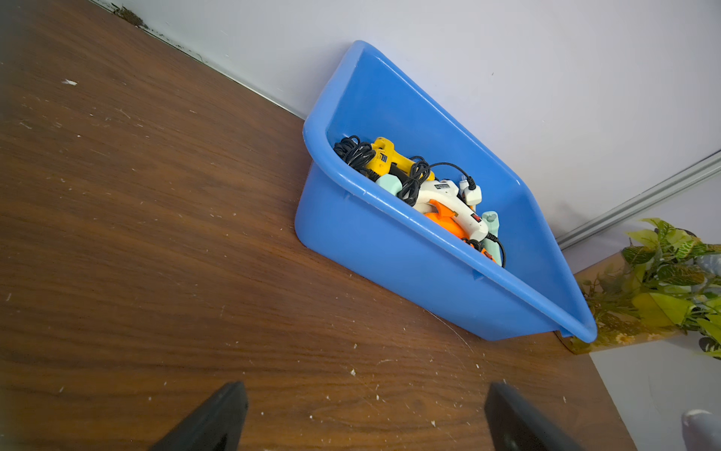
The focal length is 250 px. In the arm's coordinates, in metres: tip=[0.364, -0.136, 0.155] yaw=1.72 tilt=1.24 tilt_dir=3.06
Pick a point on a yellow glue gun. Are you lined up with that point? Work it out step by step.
Yellow glue gun: at (386, 155)
Where the gripper would land if it went straight down: (256, 428)
Gap right in the image ≈ 0.088 m
Gap up in the image ≈ 0.307 m
Image right, in the arm's axes = (cos(yaw), sin(yaw)) = (cos(1.72), sin(1.72)) = (-0.149, 0.989)
Image up, in the arm's axes = (-sin(yaw), cos(yaw)) = (-0.989, -0.149)
Move = gap right × image right + gap up × image up = 0.088 × (-0.149, 0.989) + 0.307 × (-0.989, -0.149) = (-0.317, 0.041) m
Target = tip + move = (0.364, -0.136) + (-0.317, 0.041) = (0.047, -0.095) m
Length of the move = √((-0.317)² + 0.041²) = 0.320 m
Lined up (within 0.02 m)? 0.320 ≥ 0.02, so no
